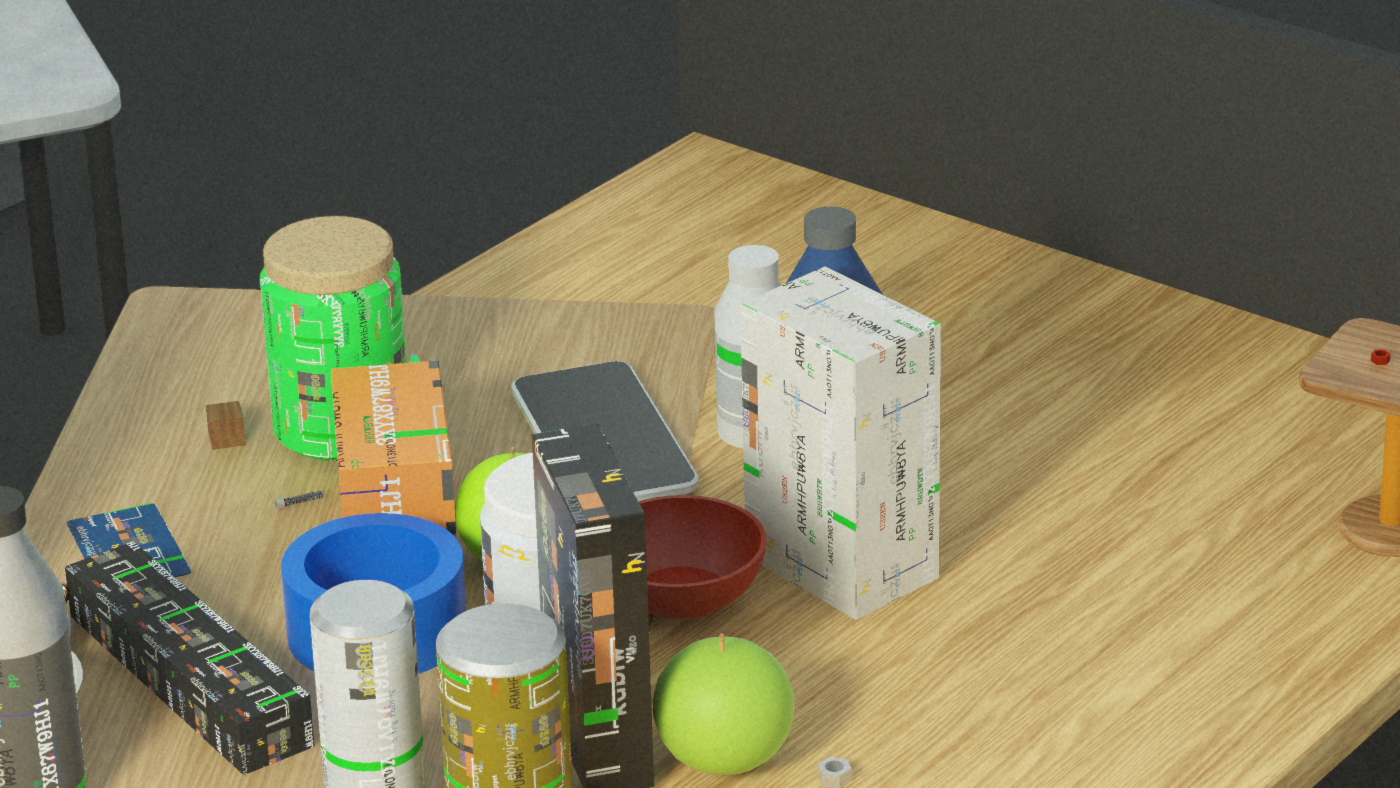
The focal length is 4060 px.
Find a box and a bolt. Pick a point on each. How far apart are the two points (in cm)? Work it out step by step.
Box: pixel (190, 658), depth ≈ 220.9 cm
Bolt: pixel (297, 499), depth ≈ 241.2 cm
Offset in the image plane ≈ 9.0 cm
Depth offset = 241.2 − 220.9 = 20.3 cm
Straight-line distance = √(offset in the image plane² + depth offset²) = √(9.0² + 20.3²) = 22.2 cm
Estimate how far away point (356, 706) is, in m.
2.070
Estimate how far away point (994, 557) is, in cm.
234.9
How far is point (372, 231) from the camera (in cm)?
244.0
